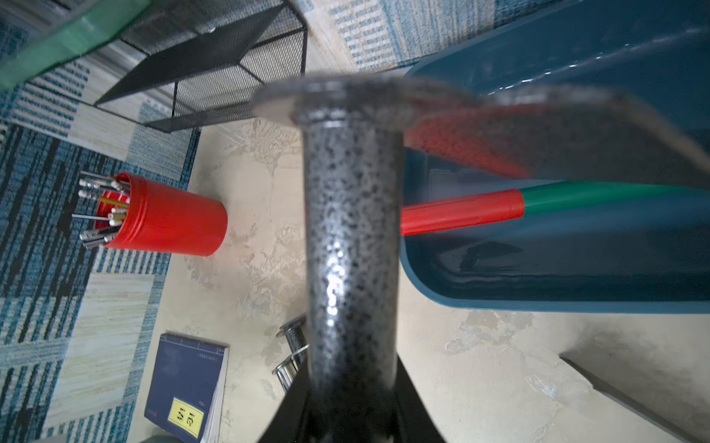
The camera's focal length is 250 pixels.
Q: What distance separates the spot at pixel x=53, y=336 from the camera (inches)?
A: ~18 in
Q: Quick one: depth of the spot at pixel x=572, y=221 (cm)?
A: ~26 cm
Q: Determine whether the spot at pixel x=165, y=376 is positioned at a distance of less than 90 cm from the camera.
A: Yes
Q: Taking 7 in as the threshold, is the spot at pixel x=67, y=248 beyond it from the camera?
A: Yes
